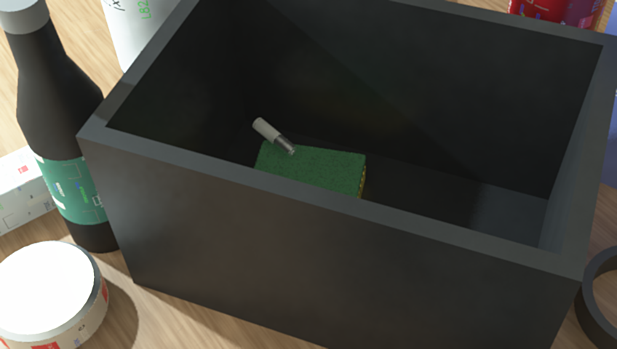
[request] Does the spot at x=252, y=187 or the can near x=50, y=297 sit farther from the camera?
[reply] The can near x=50, y=297
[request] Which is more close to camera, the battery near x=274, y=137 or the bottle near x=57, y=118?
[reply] The bottle
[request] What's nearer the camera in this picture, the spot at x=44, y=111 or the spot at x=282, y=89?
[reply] The spot at x=44, y=111
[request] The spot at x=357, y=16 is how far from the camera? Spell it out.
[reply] Five hundred fifty-three millimetres
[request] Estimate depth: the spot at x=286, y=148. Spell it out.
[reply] Six hundred seventeen millimetres
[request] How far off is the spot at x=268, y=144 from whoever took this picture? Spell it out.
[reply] Six hundred thirty-three millimetres
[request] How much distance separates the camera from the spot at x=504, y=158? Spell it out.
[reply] Six hundred seven millimetres
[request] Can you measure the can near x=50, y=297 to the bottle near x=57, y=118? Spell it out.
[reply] One hundred thirty-five millimetres
